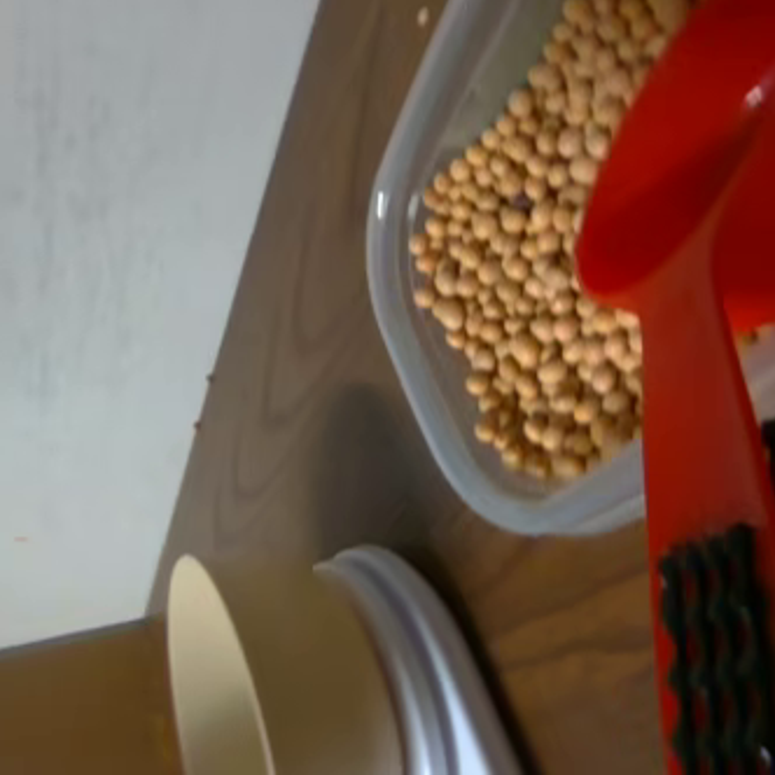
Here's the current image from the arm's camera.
By how much should the gripper move forward to bring its tips level with the container at 435,379 (millimeters)? Just the number.

120

The container at 435,379 — left of the gripper or not?

No.

